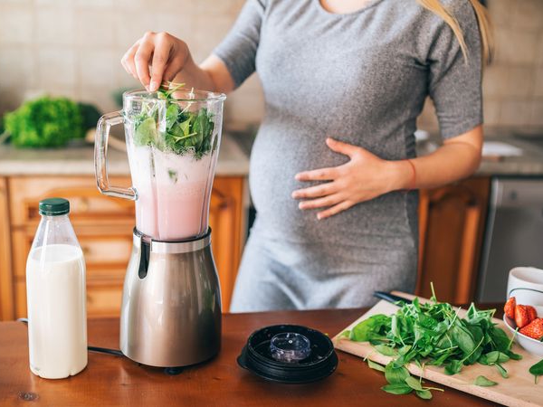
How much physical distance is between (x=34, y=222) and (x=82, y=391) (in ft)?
4.05

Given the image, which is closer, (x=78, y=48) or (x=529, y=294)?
(x=529, y=294)

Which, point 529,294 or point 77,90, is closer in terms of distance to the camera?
point 529,294

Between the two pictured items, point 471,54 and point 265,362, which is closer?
point 265,362

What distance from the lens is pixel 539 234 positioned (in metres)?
2.23

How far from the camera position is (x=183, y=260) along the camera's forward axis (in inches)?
34.3

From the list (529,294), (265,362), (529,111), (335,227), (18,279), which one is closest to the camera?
(265,362)

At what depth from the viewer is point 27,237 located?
1.98 meters

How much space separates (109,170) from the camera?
1.89m

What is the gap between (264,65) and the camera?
126 centimetres

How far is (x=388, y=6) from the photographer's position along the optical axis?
46.3 inches

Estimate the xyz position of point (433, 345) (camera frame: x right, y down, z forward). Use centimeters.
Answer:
(22, 20, 91)

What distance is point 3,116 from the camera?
237cm

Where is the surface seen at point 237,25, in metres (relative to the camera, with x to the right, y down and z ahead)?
(-0.07, -0.36, 1.33)

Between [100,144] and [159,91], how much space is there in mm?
104

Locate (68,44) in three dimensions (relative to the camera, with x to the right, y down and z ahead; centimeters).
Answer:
(-72, -57, 233)

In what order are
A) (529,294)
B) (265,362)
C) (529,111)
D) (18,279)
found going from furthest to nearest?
(529,111)
(18,279)
(529,294)
(265,362)

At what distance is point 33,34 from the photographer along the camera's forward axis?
2294 millimetres

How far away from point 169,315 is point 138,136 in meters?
0.24

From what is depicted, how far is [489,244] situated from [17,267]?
5.05 feet

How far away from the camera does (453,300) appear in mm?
2319

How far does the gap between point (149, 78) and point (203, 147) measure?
161 mm

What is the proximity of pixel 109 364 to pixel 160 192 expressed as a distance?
255 mm
